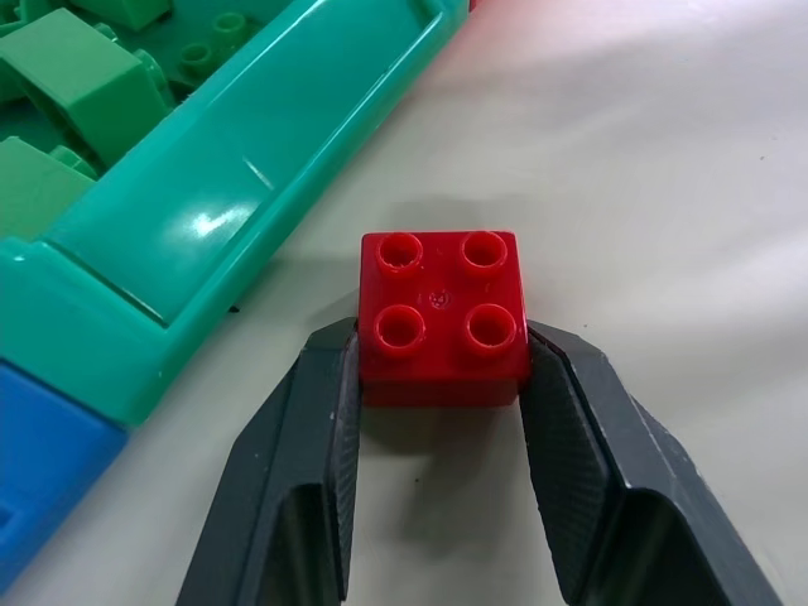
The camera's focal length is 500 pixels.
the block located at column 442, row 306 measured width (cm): 3
